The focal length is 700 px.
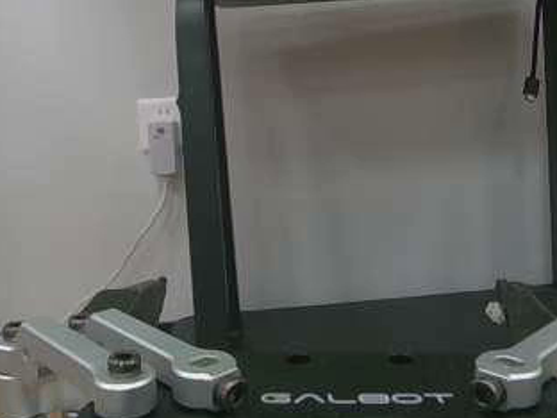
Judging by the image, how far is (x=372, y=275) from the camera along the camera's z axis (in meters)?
1.178

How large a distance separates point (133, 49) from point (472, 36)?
0.545 metres

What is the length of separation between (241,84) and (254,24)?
0.325 ft

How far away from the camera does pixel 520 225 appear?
3.790 feet

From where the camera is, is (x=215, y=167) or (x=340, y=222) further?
(x=340, y=222)

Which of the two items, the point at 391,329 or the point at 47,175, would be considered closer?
the point at 391,329

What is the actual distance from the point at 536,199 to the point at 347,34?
41.4 centimetres

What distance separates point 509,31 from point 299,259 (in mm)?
505

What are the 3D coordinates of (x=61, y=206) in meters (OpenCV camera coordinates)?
(-0.356, -0.007, 1.168)

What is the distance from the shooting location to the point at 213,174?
33.50 inches

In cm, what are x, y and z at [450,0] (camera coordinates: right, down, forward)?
(27.5, -33.2, 107.7)

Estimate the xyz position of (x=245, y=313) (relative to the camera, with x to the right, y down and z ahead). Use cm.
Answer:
(-5.1, 16.2, 113.4)

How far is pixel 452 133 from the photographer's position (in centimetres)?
112.5

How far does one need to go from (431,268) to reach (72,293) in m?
0.599

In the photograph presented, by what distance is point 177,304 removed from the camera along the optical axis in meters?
1.184

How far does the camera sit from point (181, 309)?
119.7cm

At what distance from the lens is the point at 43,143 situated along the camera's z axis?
1146 mm

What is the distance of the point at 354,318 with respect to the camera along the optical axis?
3.539ft

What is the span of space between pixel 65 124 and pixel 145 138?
0.135m

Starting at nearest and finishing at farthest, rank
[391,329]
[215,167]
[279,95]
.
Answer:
[215,167] < [391,329] < [279,95]

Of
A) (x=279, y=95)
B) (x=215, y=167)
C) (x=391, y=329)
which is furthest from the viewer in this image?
(x=279, y=95)

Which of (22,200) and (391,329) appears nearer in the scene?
(391,329)

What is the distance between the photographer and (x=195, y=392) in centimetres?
15.0
